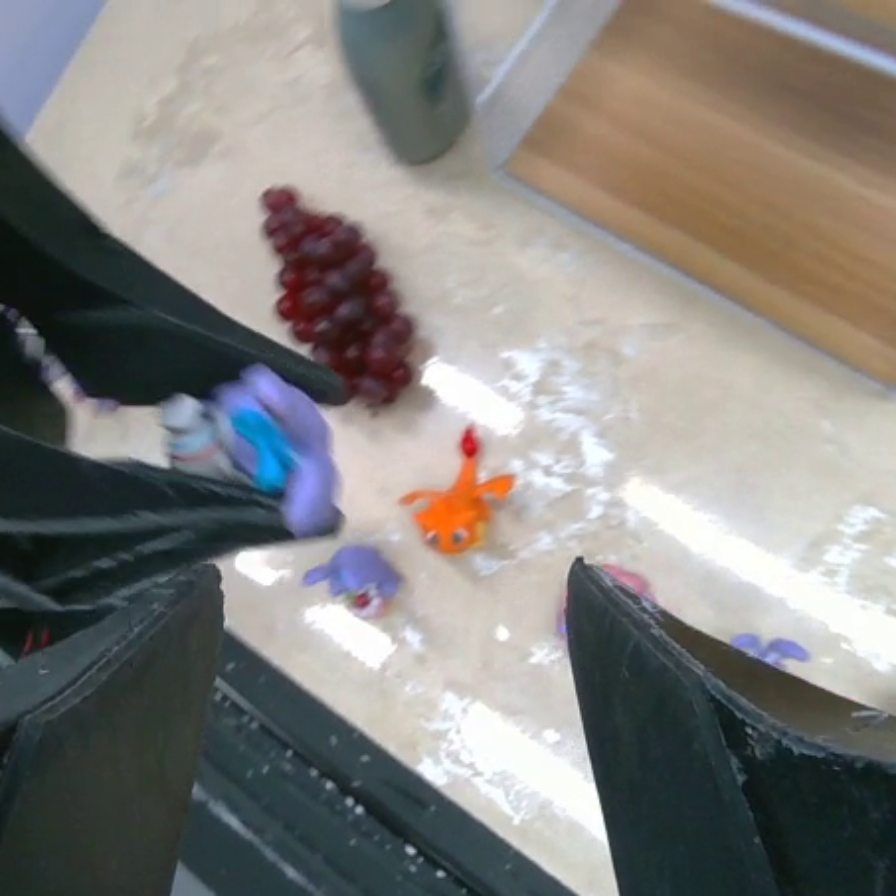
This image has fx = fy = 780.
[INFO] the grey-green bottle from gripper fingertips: 417 mm
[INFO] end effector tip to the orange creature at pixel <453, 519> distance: 320 mm
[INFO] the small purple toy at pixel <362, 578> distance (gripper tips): 341 mm
